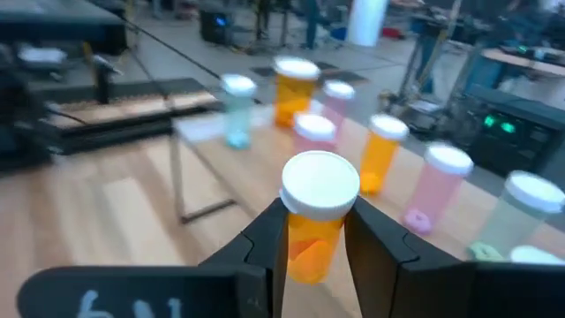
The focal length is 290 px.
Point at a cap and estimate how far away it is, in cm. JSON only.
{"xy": [387, 126], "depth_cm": 21.2}
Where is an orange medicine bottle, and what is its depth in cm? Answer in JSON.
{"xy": [320, 177], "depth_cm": 10.1}
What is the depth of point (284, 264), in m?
0.089
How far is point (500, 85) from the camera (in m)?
2.616
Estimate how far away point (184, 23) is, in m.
5.913
